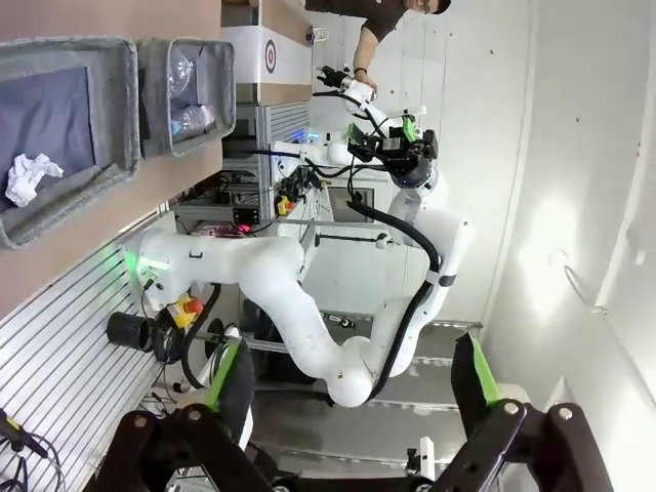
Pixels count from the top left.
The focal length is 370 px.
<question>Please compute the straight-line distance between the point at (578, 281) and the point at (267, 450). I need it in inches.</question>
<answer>~106.7 inches</answer>
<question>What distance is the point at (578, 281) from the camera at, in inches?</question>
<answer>It's roughly 80.7 inches from the lens.</answer>
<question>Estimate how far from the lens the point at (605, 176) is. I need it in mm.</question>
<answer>Looks like 1775 millimetres.</answer>
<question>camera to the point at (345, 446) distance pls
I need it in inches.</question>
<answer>Depth: 110.7 inches.</answer>
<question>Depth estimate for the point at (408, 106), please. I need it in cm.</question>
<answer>The camera is 316.0 centimetres from the point at (408, 106).</answer>
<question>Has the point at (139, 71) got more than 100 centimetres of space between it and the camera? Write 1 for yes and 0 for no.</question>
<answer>0</answer>
